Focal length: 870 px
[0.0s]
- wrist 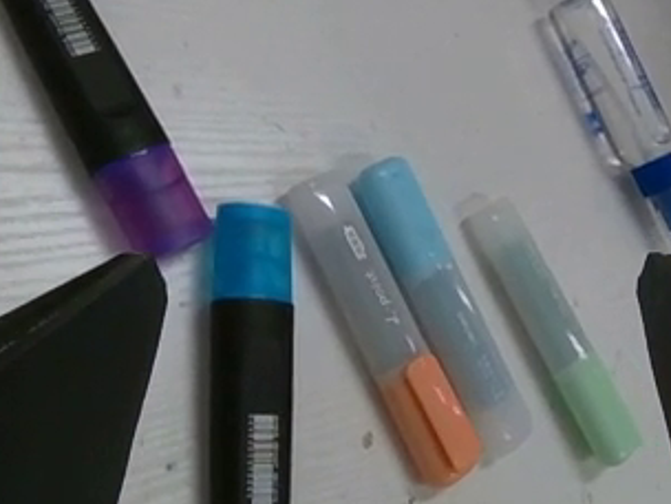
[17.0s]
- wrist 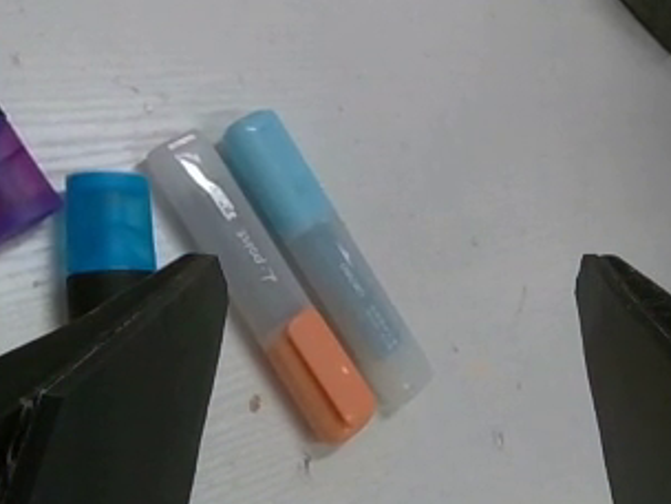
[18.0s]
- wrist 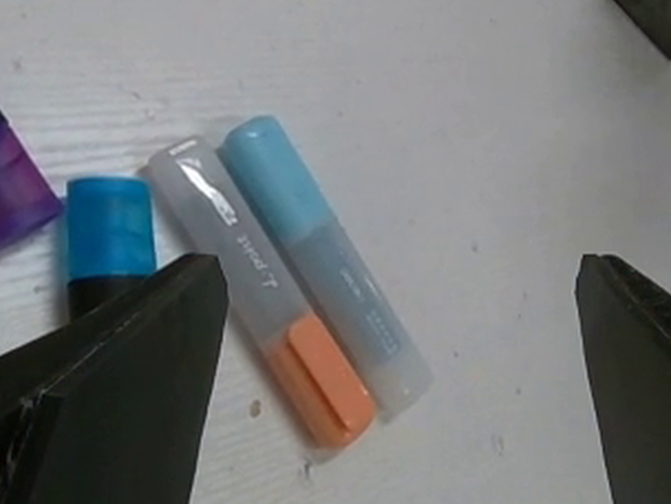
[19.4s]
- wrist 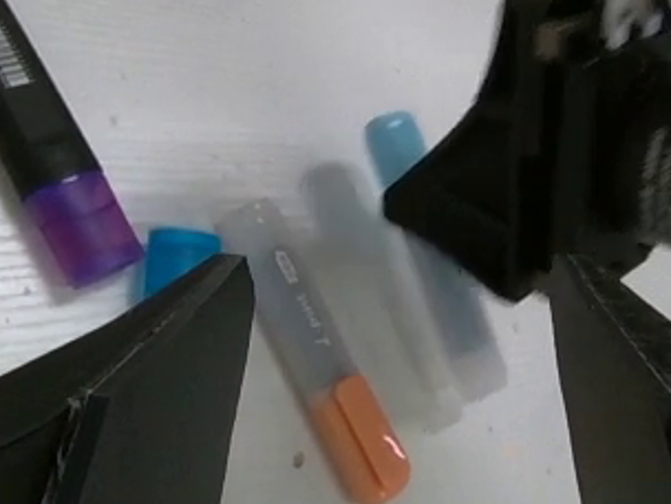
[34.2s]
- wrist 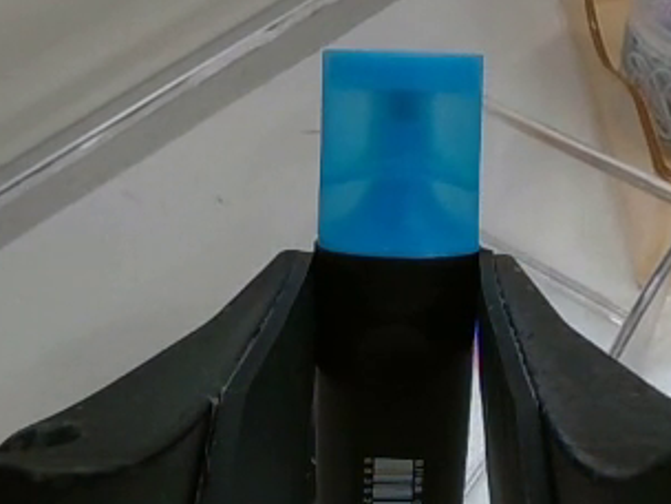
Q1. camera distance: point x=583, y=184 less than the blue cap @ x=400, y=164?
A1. No

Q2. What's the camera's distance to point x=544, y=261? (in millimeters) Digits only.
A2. 292

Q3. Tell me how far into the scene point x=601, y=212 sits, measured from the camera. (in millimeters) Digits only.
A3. 300

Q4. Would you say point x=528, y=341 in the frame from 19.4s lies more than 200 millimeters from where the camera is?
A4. Yes

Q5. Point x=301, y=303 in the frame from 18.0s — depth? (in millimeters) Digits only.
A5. 306

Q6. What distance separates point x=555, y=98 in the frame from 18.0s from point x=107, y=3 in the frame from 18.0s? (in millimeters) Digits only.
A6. 238

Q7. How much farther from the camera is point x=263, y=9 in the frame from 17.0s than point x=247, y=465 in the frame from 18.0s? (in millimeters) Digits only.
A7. 59

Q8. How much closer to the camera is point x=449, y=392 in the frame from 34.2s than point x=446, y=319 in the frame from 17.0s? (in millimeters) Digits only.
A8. 216

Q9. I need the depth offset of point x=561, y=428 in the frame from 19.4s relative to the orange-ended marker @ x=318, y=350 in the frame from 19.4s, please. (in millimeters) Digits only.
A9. 73

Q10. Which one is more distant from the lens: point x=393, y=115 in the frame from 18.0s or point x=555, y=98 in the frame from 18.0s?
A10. point x=555, y=98 in the frame from 18.0s

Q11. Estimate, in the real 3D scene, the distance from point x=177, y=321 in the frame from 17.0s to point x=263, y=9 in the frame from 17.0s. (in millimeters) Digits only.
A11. 248

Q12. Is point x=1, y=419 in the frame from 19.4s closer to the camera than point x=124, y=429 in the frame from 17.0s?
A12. Yes

